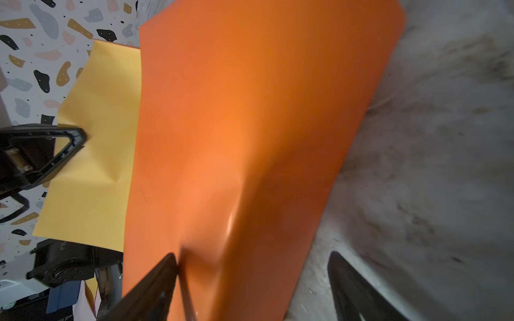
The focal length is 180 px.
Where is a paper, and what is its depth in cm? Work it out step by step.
Location: (84, 207)
Opposite edges: (78, 242), (114, 44)
Span in the image = √((114 − 78)² + (242 − 44)²) = 201 px
Actual span ≈ 22.9 cm
Depth = focal length × actual span / span in the image = 180 × 22.9 / 201 = 20.5 cm
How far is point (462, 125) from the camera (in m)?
0.08
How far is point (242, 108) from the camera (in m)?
0.06
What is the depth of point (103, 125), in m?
0.22
